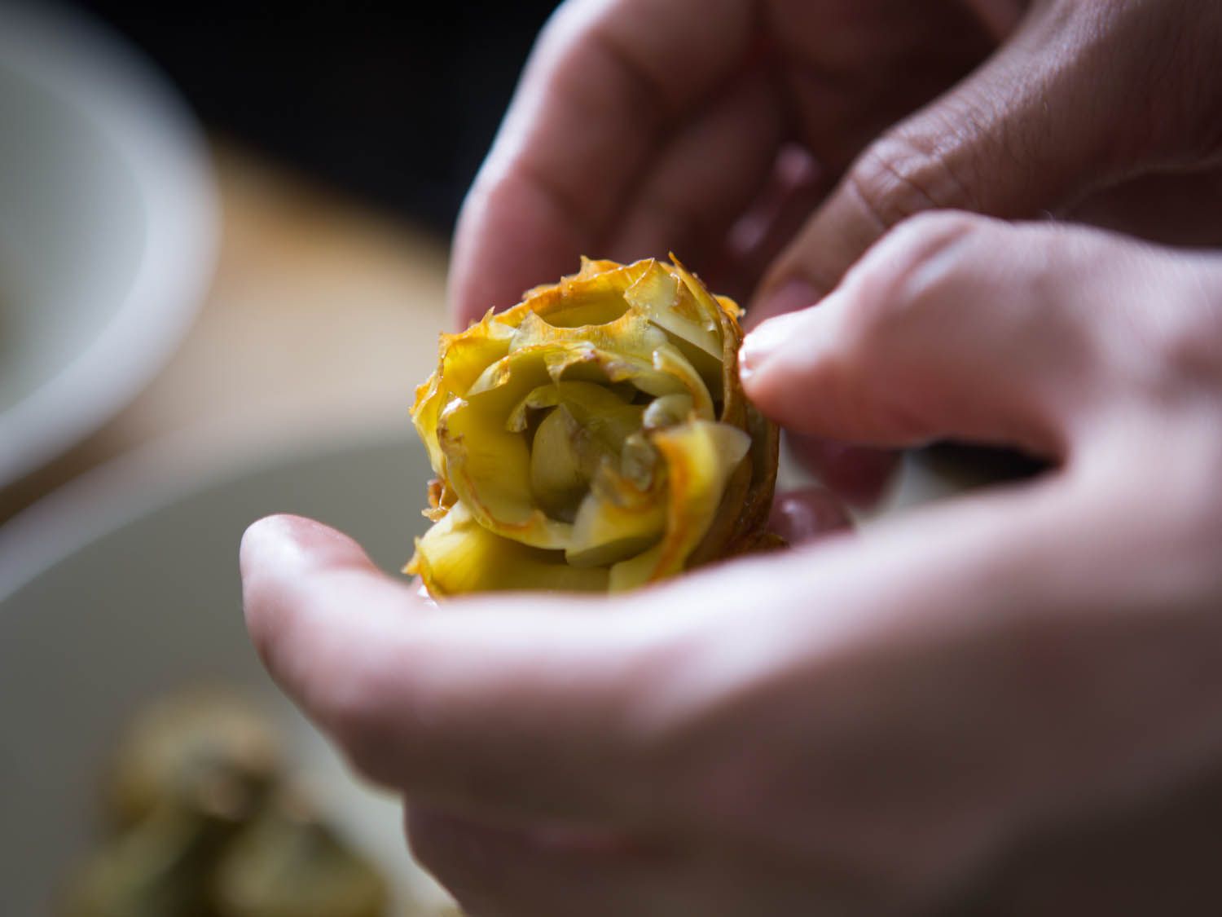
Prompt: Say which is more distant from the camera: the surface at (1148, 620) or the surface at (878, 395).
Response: The surface at (878, 395).

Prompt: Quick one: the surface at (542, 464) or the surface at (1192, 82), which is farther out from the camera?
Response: The surface at (1192, 82).

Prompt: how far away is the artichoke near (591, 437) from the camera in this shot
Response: 19.2 centimetres.

